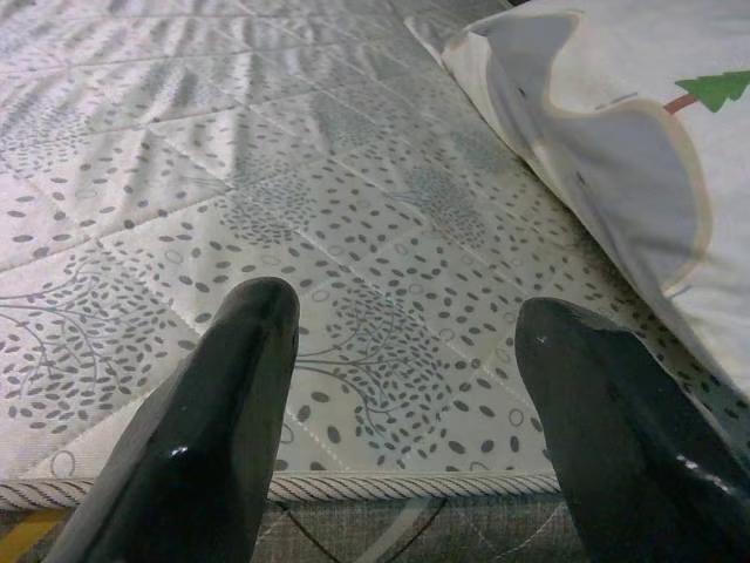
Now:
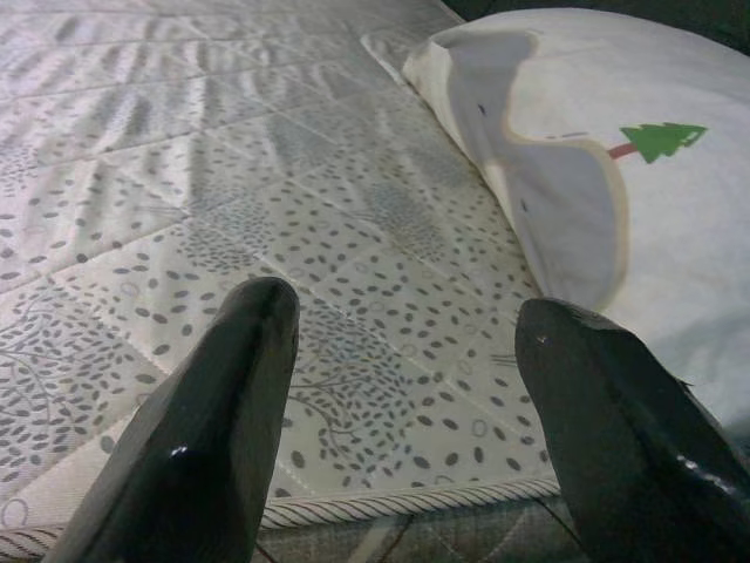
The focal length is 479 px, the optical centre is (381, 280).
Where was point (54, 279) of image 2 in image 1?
[102, 243]
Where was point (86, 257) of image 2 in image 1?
[133, 223]
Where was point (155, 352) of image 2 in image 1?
[196, 319]
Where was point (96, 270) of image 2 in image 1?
[142, 236]
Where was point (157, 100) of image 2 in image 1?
[204, 73]
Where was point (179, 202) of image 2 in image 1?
[223, 174]
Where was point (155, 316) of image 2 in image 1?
[197, 284]
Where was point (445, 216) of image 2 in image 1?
[487, 203]
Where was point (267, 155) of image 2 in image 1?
[310, 132]
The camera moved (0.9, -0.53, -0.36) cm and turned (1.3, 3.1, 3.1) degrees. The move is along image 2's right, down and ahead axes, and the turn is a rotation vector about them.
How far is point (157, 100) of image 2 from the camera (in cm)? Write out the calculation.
In image 1: (204, 73)
Lens distortion: small
Corrected for the turn = (204, 73) rotated by (-1.3, -3.1, -3.1) degrees = (165, 92)
Disparity in x = 165 - 157 = 8 px, too small to triangulate
Depth ≈ 45.2 cm
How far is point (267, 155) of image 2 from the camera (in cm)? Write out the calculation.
In image 1: (310, 132)
Lens distortion: small
Corrected for the turn = (310, 132) rotated by (-1.3, -3.1, -3.1) degrees = (276, 147)
Disparity in x = 276 - 267 = 9 px, too small to triangulate
Depth ≈ 42.8 cm
